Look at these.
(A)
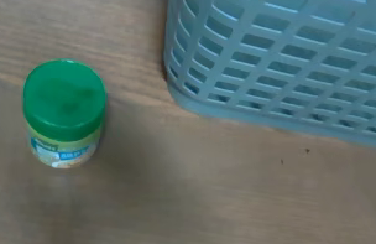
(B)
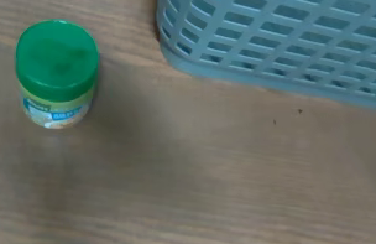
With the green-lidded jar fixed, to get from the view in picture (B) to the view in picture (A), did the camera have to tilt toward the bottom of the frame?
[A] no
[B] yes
[A] no
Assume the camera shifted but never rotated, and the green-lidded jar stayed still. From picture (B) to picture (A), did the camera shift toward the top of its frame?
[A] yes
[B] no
[A] yes
